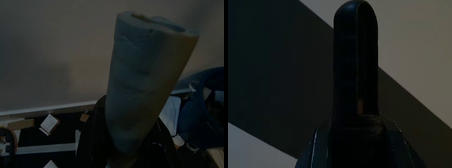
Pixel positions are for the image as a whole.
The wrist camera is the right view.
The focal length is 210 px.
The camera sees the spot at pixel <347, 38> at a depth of 3 inches.
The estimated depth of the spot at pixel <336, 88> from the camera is 3 inches.
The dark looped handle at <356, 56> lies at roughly 3 inches from the camera.
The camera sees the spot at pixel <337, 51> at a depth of 3 inches.
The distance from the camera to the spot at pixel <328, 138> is 3 inches.
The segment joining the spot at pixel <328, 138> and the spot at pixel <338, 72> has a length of 1 inch.
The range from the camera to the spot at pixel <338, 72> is 3 inches.
